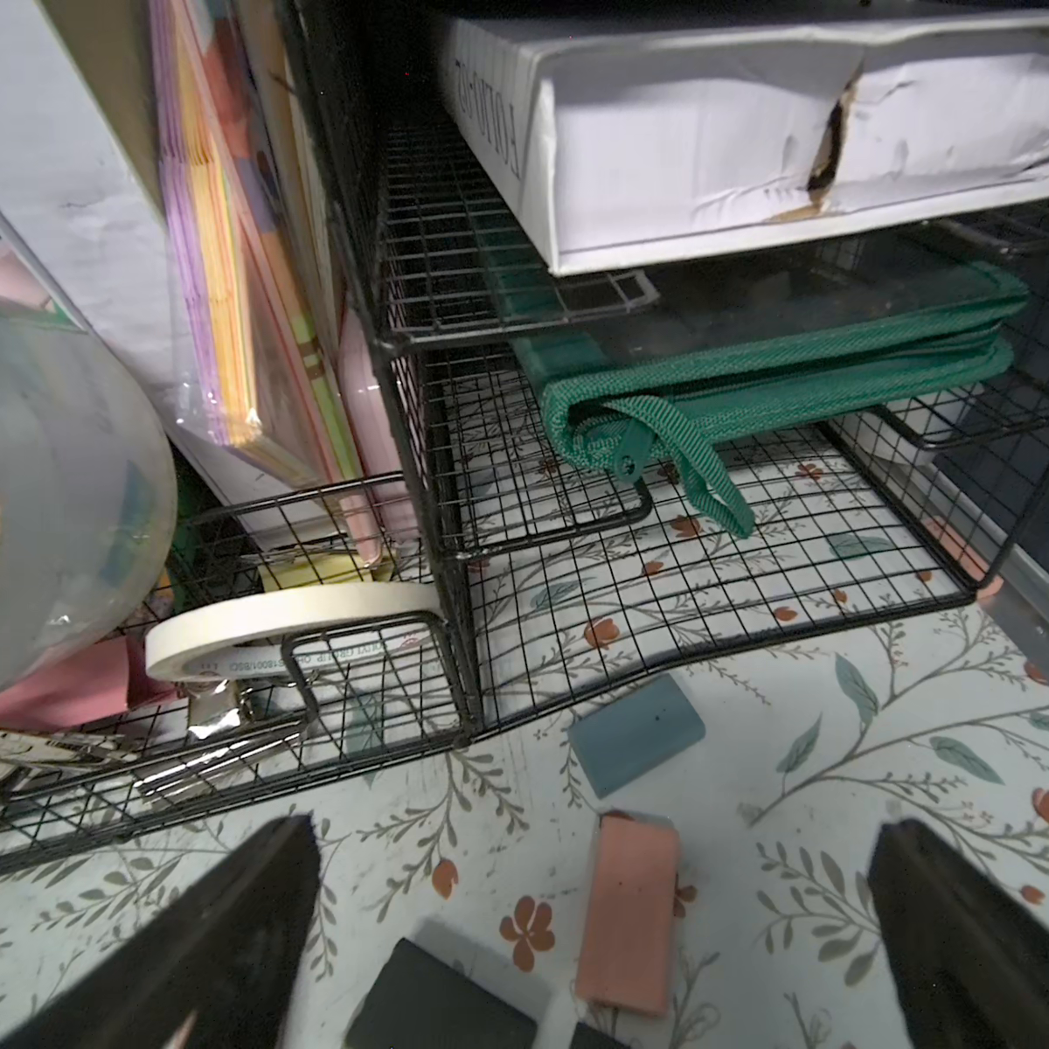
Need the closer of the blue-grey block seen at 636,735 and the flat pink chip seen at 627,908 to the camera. The flat pink chip
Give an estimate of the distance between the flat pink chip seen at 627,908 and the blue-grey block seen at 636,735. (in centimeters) 5.1 centimeters
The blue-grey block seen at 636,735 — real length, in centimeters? 4.4 centimeters
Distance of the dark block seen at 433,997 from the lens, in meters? 0.157 meters
